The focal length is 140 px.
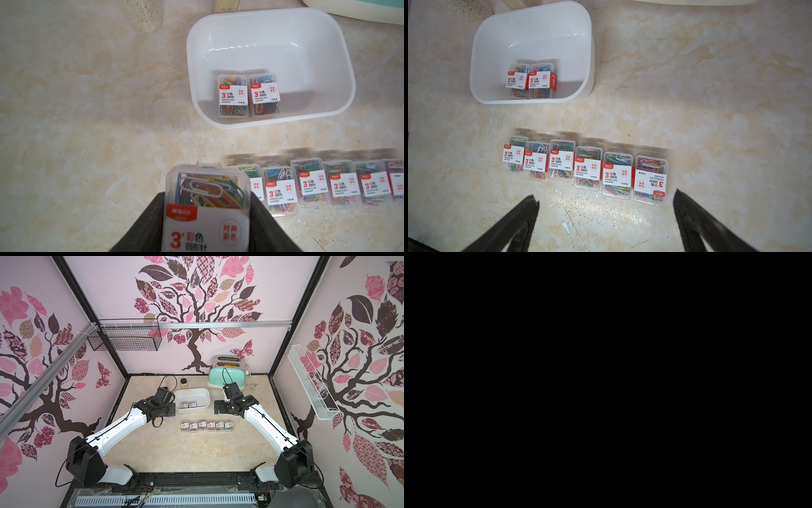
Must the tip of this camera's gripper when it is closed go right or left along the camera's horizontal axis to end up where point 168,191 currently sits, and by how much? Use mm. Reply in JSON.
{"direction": "left", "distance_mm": 18}

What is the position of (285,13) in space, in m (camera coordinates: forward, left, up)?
(0.226, -0.132, 0.162)

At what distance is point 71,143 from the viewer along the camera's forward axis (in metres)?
0.238

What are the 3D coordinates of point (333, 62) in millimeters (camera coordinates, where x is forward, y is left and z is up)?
(229, -212, 90)

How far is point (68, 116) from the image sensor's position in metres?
0.243

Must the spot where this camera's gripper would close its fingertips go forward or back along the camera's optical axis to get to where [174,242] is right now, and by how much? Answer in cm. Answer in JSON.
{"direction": "back", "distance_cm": 2.9}

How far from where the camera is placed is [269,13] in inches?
8.73

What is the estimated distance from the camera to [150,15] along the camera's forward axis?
0.240 metres

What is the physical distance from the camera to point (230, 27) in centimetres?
23.2

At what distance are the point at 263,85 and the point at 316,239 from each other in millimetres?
255

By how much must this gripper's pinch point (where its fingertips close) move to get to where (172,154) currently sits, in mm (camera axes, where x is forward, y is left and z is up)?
(147, 52, -3)

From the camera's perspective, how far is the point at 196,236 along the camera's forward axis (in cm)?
6.7

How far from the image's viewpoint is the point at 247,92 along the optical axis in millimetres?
235

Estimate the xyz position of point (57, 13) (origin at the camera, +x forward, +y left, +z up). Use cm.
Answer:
(26.7, 27.6, 19.3)

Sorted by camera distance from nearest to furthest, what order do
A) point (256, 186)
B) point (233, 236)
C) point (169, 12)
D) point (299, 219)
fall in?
point (233, 236)
point (256, 186)
point (299, 219)
point (169, 12)

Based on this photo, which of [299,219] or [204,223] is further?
[299,219]

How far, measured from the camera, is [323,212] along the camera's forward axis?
0.239 metres

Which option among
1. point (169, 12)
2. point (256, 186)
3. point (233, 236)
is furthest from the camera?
point (169, 12)

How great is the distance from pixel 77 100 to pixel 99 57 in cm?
8.3

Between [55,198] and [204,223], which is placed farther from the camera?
[55,198]

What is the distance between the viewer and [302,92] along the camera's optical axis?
265mm

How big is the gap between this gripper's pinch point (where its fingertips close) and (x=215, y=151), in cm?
15.2

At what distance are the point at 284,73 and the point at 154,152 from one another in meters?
0.275

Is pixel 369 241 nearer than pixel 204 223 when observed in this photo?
No

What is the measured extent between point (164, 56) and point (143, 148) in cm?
16.2

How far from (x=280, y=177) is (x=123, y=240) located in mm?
226
